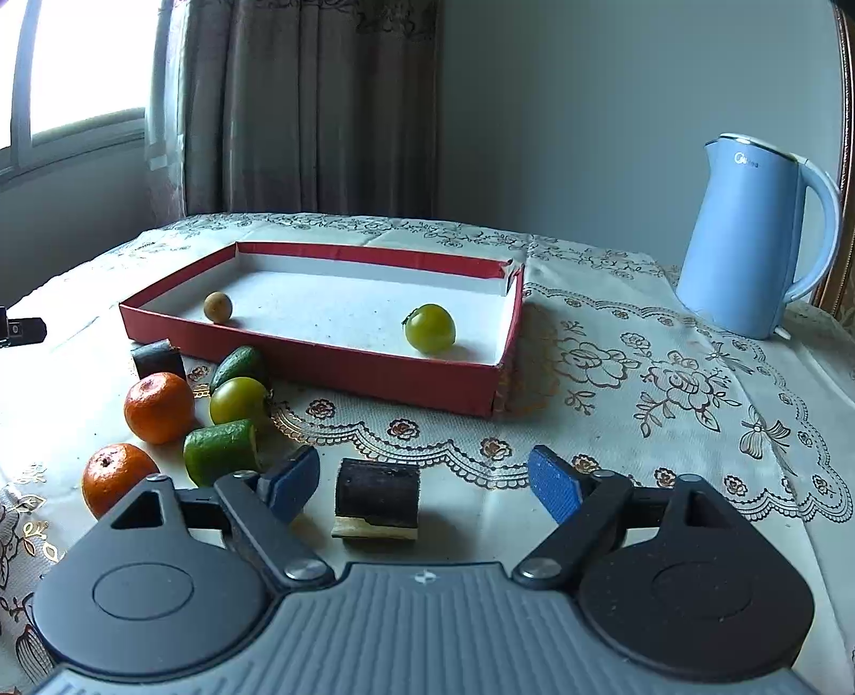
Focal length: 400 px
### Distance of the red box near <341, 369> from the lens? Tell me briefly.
231 millimeters, roughly.

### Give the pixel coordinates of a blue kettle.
<753, 235>

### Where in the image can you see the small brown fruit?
<217, 307>

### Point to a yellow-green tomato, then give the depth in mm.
<239, 401>, 194 millimeters

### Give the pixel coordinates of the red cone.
I don't see a red cone.

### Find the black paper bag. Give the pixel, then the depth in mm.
There isn't a black paper bag in this view.

